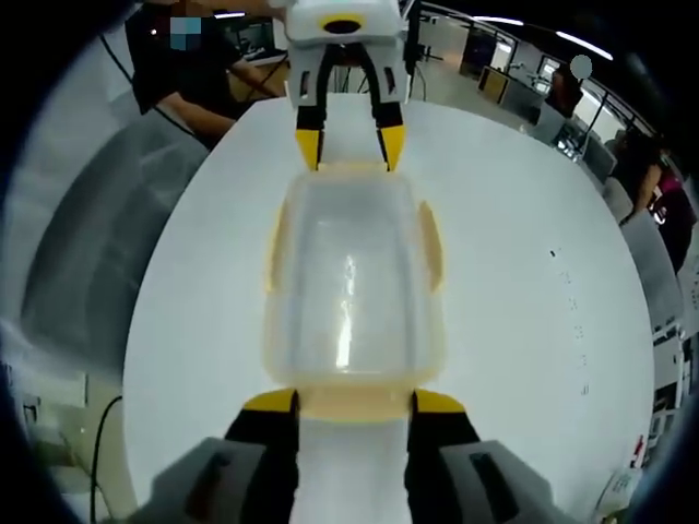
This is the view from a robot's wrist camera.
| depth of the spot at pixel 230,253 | 0.233 m |
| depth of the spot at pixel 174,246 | 0.238 m |
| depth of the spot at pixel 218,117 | 0.542 m |
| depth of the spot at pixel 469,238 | 0.249 m |
